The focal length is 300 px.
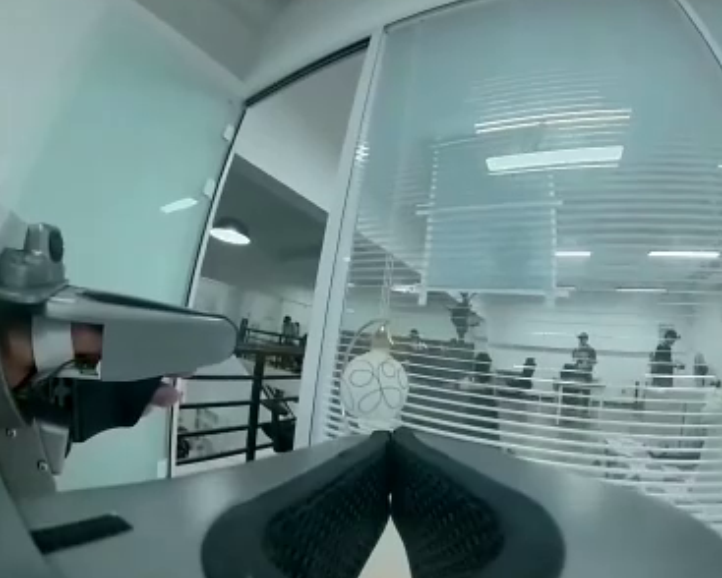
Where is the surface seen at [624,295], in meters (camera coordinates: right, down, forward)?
(0.493, 0.014, 0.434)

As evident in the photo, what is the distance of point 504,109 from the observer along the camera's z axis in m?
0.634

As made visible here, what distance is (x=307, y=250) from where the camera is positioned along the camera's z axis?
2.962 meters

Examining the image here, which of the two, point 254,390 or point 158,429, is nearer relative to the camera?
point 158,429

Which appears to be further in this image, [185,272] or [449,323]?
[185,272]

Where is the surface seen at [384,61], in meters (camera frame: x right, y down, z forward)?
(0.071, -0.831, 0.922)

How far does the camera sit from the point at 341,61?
3.747 feet

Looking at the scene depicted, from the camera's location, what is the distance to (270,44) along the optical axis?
1526 millimetres

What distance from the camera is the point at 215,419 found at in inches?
71.73

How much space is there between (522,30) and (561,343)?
2.949ft

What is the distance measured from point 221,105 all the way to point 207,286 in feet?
6.008

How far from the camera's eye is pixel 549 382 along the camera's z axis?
48.9 centimetres

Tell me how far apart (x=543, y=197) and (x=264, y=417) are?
2.127m

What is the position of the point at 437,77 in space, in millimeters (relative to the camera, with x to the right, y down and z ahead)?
(223, -649, 770)

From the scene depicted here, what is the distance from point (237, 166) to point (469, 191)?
5.526ft

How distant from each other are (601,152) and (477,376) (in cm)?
56.2

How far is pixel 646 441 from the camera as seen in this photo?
0.358 metres

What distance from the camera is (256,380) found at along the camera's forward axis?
2010 millimetres

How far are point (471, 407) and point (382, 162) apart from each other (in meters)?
0.691

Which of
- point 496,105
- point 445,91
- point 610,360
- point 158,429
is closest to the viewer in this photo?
point 610,360

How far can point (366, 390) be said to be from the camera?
498mm

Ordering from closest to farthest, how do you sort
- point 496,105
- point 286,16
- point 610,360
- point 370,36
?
point 610,360, point 496,105, point 370,36, point 286,16

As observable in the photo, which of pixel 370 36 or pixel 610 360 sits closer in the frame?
pixel 610 360
